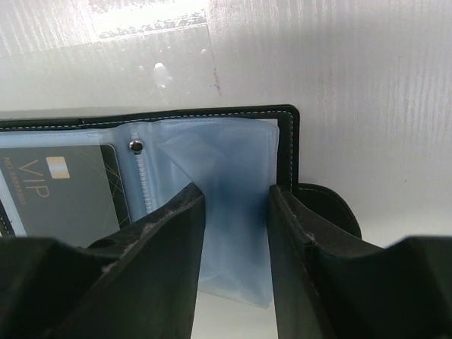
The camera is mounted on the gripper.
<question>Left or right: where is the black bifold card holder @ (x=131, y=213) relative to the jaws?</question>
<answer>left</answer>
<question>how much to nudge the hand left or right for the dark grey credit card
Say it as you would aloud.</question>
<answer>left nine centimetres</answer>
